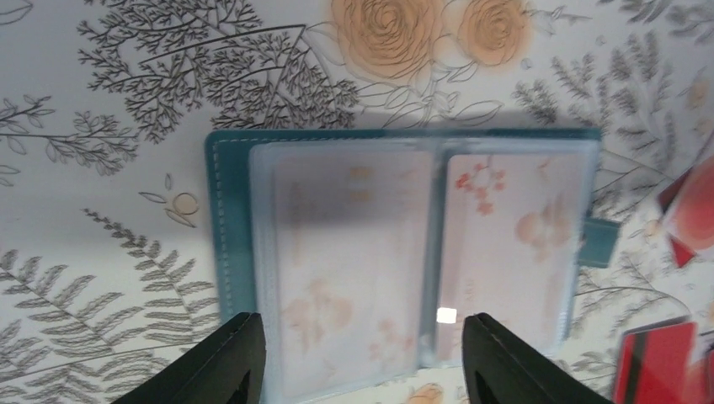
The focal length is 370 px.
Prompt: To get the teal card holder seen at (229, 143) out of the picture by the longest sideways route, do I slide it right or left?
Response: Right

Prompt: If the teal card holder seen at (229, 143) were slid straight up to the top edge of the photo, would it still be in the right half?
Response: No

